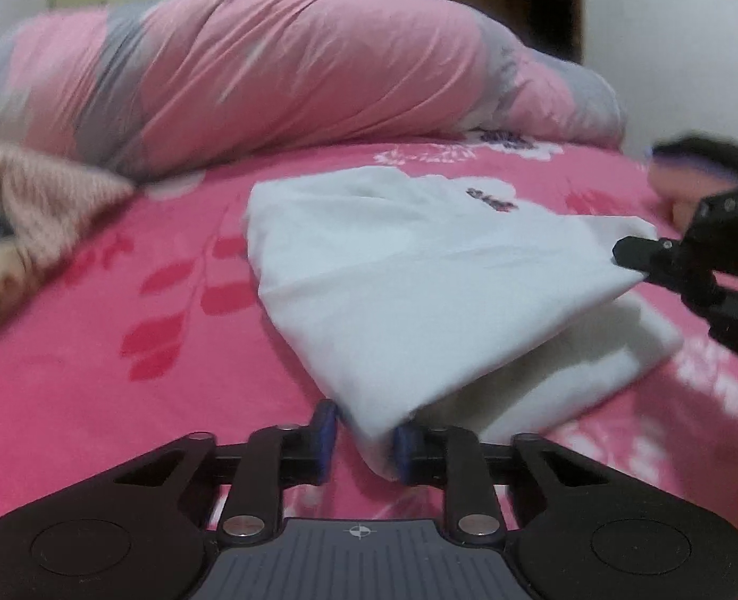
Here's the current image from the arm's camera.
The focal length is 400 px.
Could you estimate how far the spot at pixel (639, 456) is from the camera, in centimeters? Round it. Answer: ~14 centimeters
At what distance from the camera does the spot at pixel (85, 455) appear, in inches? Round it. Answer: ~6 inches
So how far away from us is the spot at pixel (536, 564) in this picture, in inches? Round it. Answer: ~2 inches
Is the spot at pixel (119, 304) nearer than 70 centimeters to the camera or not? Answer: Yes
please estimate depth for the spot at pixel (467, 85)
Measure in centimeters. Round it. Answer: ~60 centimeters
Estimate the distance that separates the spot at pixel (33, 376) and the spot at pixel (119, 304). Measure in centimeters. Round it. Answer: ~10 centimeters
